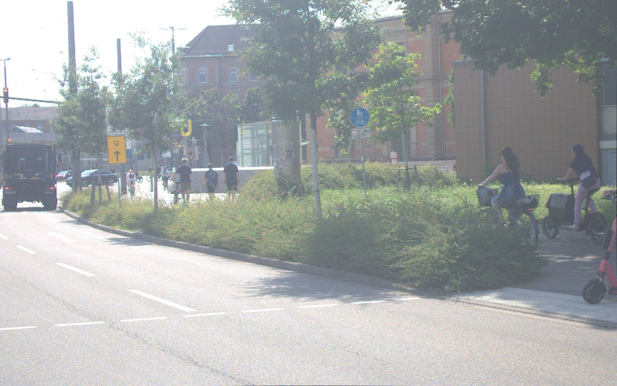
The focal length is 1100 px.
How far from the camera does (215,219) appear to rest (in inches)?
889

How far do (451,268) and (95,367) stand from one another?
589 cm

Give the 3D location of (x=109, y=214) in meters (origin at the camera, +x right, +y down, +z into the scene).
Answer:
(-6.36, 0.80, 35.60)

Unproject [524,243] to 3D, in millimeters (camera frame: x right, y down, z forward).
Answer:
(2915, 716, 14689)

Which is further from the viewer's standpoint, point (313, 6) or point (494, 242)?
point (313, 6)

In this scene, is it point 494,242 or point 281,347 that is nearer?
point 281,347

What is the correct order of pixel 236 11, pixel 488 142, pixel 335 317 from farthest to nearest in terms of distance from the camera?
pixel 488 142
pixel 236 11
pixel 335 317

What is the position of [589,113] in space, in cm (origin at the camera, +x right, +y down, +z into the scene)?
(962, -254, 3738)

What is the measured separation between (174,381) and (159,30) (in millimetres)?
22077

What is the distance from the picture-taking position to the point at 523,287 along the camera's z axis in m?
13.9

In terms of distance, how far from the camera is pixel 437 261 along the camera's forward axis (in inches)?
541

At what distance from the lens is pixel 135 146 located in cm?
3571

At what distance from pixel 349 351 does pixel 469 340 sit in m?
1.27

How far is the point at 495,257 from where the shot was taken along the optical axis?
552 inches

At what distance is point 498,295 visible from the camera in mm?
13436

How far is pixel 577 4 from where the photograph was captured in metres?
24.2

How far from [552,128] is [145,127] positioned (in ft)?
52.0

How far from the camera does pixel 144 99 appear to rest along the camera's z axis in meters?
28.1

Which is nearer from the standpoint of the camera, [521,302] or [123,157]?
[521,302]

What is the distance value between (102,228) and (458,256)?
67.2 feet

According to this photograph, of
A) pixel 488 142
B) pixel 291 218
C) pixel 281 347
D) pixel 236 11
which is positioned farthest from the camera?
pixel 488 142

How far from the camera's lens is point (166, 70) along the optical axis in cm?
2929

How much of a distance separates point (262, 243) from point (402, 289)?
20.1 ft
